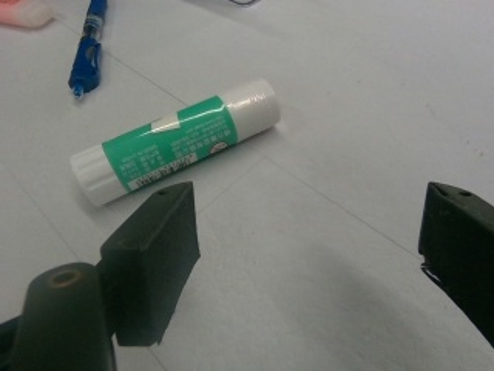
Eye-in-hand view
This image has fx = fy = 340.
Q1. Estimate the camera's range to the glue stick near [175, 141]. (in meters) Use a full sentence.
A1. The range from the camera to the glue stick near [175, 141] is 0.150 m.

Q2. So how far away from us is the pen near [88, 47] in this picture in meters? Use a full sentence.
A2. In this image, the depth of the pen near [88, 47] is roughly 0.223 m.

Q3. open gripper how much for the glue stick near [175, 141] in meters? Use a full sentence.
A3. The glue stick near [175, 141] measures 0.024 m across.

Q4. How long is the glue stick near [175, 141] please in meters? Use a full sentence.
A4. The span of the glue stick near [175, 141] along its longest direction is 0.096 m.

